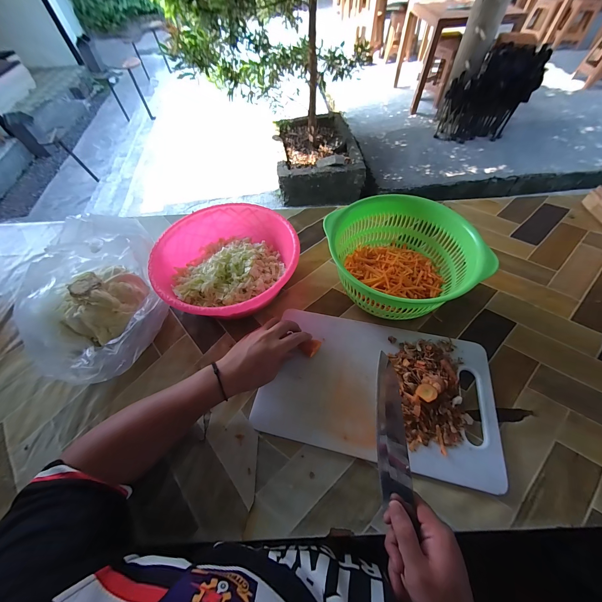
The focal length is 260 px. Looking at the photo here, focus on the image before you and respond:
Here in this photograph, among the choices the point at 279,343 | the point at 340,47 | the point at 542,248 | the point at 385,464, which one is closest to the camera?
the point at 385,464

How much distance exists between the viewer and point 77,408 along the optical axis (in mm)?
379

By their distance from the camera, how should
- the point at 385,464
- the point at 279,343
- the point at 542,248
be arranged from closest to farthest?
the point at 385,464 → the point at 279,343 → the point at 542,248

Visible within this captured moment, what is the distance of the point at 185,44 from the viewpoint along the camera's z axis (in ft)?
4.079

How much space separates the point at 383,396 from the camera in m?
0.300

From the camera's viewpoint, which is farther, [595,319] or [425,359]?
[595,319]

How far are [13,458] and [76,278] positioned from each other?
251 mm

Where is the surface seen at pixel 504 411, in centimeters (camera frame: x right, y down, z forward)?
(28.6, 15.6, 36.5)

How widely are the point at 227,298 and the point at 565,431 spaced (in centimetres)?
51.0

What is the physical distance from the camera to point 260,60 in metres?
1.819

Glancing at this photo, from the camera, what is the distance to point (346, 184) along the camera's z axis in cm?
204.6

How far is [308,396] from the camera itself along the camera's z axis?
38.3cm

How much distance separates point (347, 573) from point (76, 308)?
0.482 m

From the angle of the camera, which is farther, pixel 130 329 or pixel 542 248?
pixel 542 248

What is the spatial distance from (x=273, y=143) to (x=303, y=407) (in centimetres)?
236.7

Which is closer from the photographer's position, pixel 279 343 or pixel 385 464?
pixel 385 464

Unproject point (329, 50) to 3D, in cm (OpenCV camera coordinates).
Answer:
(22.7, -202.5, 210.2)

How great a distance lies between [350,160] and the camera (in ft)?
6.558

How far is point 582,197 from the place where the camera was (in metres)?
0.605

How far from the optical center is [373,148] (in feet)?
7.883

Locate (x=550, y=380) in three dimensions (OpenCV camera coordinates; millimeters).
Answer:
(375, 119, 390)

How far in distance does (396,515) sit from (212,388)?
24.3 centimetres

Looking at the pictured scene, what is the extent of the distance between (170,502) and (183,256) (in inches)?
15.17
